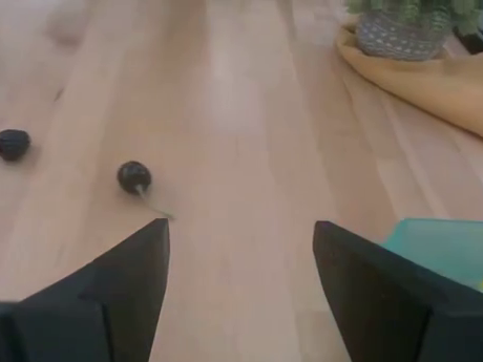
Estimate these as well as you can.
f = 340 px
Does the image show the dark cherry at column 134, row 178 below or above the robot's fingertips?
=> Above.
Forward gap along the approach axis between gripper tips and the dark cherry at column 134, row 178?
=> Roughly 5.3 in.
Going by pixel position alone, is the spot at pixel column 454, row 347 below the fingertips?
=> Yes.
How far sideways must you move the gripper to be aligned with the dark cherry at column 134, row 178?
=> Left 2.5 in.
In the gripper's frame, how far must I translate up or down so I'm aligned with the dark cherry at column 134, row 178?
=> Down 1.0 in.
